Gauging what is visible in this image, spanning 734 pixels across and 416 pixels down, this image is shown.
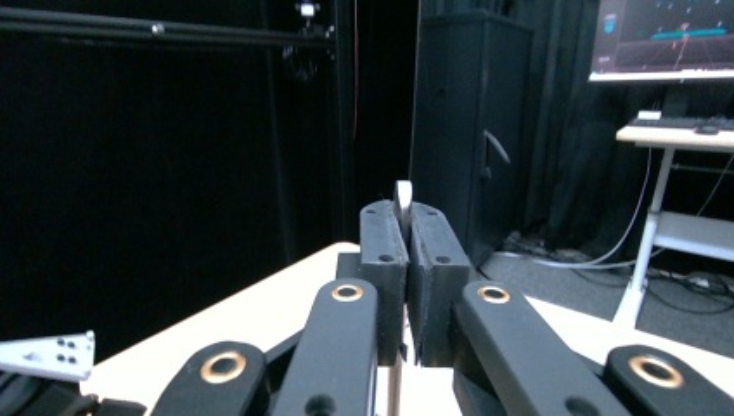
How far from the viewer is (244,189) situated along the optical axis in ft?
4.485

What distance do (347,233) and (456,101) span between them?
725 millimetres

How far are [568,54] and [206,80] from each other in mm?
1654

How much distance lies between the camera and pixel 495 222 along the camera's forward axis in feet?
6.145

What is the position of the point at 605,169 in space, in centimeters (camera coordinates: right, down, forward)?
(115.0, -19.3, 179.2)

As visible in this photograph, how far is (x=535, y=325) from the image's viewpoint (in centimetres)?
6.2

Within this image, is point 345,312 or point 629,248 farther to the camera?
point 629,248

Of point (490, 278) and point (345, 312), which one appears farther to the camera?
point (490, 278)

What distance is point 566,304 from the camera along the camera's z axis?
1574 millimetres

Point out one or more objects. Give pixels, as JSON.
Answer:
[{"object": "thin metal utensil handle", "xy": [402, 198]}]

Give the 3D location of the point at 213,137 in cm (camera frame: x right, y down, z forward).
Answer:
(-50.2, -23.6, 123.9)

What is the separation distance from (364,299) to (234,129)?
1336mm

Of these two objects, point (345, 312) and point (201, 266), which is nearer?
point (345, 312)

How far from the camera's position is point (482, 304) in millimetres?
68

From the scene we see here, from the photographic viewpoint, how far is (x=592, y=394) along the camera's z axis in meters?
0.049

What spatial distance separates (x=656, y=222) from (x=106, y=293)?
77.18 inches

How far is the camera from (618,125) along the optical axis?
1.717 metres

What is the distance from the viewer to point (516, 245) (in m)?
2.104
